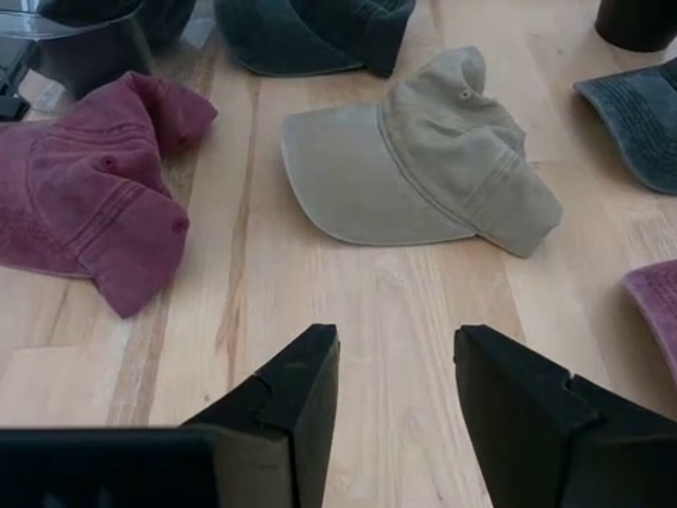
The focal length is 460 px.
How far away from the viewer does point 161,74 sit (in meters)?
0.454

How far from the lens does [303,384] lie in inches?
2.82

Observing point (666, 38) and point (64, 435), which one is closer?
point (64, 435)

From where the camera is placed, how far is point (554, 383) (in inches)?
2.82

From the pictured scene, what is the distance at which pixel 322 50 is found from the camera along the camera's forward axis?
0.440 m

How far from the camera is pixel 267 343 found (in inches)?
11.51

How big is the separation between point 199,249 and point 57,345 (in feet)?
0.352

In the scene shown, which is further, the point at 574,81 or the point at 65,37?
the point at 574,81

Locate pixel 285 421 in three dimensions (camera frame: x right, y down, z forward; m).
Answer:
(-0.007, 0.022, 0.060)

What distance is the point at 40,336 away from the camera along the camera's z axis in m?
0.296

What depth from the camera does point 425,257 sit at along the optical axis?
33.0cm

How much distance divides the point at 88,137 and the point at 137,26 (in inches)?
4.70

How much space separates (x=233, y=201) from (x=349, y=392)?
175 millimetres

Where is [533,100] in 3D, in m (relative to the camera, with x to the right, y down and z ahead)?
(0.187, -0.146, 0.431)

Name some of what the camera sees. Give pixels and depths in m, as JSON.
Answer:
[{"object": "tan cap", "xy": [421, 155], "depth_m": 0.319}]

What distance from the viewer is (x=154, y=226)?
29.1 centimetres

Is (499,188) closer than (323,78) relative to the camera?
Yes

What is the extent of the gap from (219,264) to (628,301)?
28.7cm
